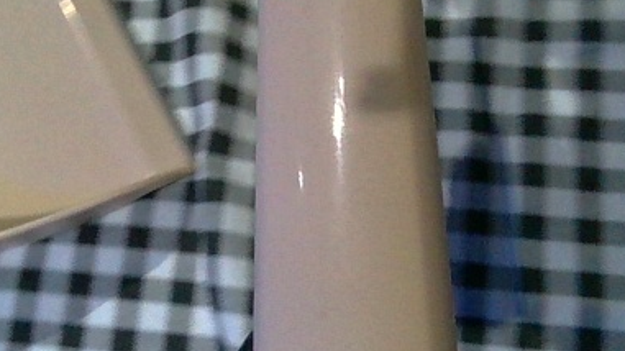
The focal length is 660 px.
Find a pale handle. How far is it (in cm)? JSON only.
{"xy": [355, 210], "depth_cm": 7.7}
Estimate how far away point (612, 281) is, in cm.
23.3
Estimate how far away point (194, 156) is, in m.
0.25
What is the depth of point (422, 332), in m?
0.07
